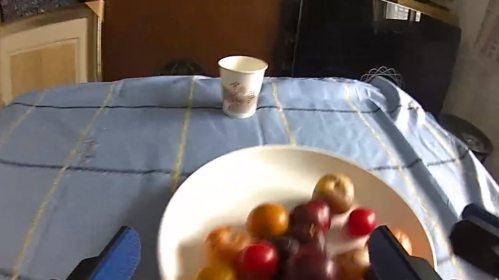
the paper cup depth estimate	0.407 metres
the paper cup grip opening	0.062 metres
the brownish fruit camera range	0.267 metres
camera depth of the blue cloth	0.297 metres
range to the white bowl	0.279 metres
